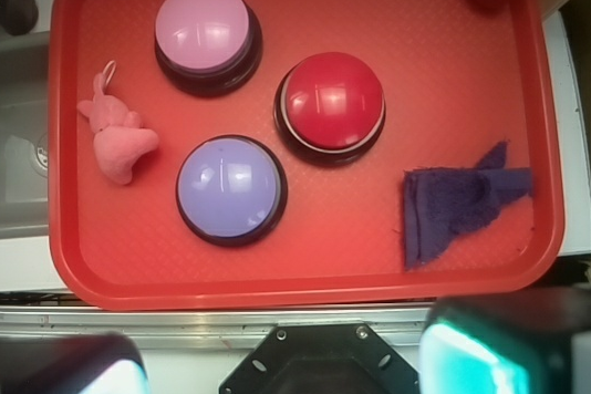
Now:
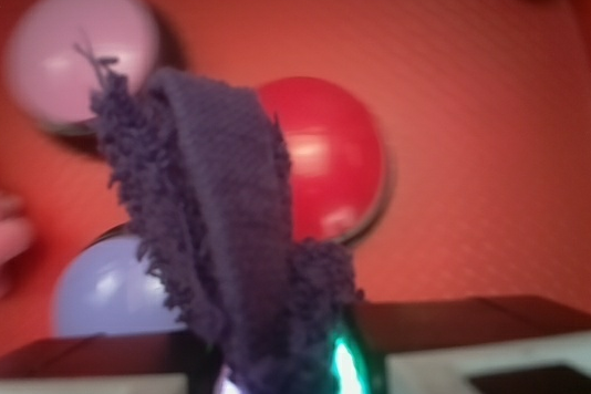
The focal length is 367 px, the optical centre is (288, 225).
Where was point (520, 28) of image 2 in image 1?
[474, 33]
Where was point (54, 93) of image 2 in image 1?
[186, 51]
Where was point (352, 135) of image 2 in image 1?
[364, 89]
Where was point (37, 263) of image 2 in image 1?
[154, 162]
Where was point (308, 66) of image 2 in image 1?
[337, 48]
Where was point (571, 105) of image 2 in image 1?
[502, 85]
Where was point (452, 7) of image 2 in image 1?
[431, 17]
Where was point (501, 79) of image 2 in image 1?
[458, 65]
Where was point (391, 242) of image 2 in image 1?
[382, 161]
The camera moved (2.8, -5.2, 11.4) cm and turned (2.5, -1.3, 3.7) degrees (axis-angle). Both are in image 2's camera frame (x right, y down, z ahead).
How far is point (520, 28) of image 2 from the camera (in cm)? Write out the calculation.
In image 1: (474, 33)
Lens distortion: too large to triangulate
Estimated depth ≈ 18.6 cm
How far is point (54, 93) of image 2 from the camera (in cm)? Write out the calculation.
In image 1: (186, 51)
Lens distortion: too large to triangulate
Estimated depth ≈ 15.7 cm
